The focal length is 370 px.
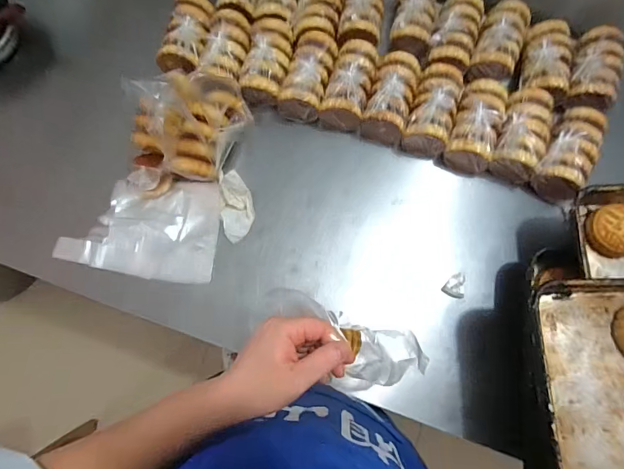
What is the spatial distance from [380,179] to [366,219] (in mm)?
78

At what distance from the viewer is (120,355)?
1.724m

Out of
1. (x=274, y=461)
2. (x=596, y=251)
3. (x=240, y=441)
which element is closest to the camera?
(x=274, y=461)

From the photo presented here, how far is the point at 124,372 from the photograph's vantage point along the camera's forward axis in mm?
1730

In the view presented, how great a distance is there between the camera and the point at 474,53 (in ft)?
2.218

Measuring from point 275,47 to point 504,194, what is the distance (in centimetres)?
49.3

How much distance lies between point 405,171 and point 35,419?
5.593ft

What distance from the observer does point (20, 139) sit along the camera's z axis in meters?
0.809

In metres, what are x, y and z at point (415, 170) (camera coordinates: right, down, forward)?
(0.191, -0.117, 0.681)

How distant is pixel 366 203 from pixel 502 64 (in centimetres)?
34.9

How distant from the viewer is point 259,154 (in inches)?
28.40

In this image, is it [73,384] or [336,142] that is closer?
[336,142]

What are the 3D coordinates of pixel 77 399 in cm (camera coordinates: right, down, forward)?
(-98.5, 69.3, 158.8)

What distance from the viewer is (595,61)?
0.641 metres

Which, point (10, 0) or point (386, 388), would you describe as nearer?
point (386, 388)

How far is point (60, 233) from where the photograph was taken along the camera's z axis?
884 millimetres

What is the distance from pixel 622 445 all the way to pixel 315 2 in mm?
817

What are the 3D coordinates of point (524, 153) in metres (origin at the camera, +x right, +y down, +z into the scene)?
(0.350, -0.133, 0.606)

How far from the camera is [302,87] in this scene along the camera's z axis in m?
0.625

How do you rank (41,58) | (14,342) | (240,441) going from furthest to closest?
1. (14,342)
2. (41,58)
3. (240,441)

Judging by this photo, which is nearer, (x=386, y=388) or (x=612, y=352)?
(x=612, y=352)

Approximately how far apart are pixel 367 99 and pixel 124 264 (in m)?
0.510

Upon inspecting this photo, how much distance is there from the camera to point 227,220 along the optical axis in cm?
65.7
